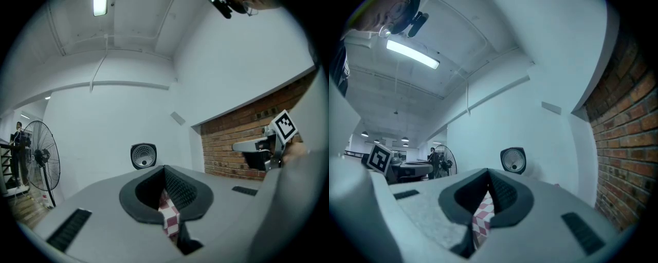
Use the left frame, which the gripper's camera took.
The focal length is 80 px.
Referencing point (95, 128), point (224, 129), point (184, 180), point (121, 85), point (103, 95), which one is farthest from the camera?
point (121, 85)

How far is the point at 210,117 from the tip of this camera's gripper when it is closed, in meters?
0.789

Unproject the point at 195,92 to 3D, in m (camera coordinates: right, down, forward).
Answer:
(0.413, -0.476, 0.885)

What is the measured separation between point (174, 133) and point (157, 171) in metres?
1.033

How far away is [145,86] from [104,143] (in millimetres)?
1004

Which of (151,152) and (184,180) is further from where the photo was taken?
(151,152)

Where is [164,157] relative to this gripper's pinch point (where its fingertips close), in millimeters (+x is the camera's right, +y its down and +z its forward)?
(1, 320, 869)

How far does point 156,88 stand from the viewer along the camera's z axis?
3.865ft

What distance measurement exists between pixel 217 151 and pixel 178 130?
0.582 meters

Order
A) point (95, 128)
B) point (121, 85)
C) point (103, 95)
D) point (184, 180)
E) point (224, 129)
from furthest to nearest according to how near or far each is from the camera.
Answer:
point (121, 85)
point (103, 95)
point (95, 128)
point (224, 129)
point (184, 180)

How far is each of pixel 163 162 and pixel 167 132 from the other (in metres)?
0.399

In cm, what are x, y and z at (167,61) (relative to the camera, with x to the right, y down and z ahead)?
(9.4, -149.3, 136.6)

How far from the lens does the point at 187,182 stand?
65mm

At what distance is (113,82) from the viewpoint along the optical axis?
931 mm

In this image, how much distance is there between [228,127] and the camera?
0.653 m

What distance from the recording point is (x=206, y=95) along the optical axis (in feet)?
2.466

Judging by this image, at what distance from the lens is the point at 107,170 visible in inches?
28.52

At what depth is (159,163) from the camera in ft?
3.084

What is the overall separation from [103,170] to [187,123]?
1.215 m

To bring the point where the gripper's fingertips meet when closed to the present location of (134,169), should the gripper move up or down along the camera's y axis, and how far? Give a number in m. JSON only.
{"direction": "down", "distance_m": 0.421}

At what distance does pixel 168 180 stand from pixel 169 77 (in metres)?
1.570

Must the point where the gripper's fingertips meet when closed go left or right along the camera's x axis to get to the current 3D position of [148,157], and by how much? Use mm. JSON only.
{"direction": "left", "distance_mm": 163}

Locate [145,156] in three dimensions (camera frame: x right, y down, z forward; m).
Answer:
(-0.180, 0.272, 0.747)

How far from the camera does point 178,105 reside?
3.431 ft

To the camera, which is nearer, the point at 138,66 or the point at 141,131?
the point at 141,131

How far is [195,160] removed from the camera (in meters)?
0.934

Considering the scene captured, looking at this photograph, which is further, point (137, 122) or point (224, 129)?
point (137, 122)
